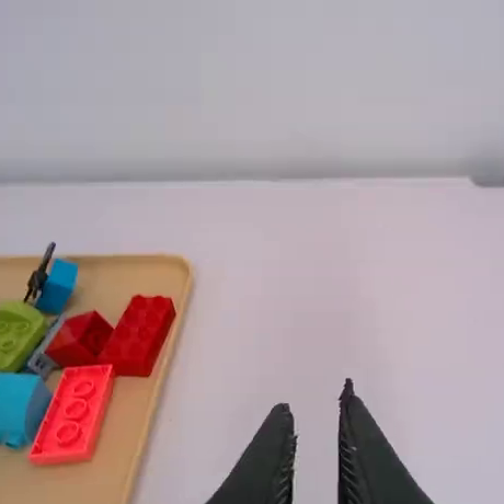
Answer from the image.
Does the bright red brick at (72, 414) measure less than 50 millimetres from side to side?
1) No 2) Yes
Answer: 2)
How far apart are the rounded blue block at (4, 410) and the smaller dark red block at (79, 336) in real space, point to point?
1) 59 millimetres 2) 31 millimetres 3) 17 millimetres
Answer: 1)
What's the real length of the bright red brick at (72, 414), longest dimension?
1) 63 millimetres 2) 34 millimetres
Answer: 1)
